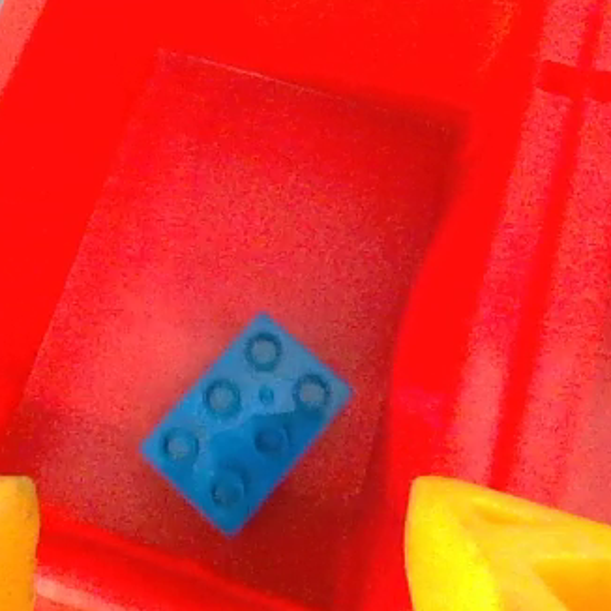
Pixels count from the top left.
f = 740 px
Query: Width across the single blue lego, please. Tell me briefly.
Result: The single blue lego has a width of 3.1 cm.
Query: What's the real length of the single blue lego, longest dimension? Tell me briefly.
Result: In real life, the single blue lego is about 4.8 cm long.
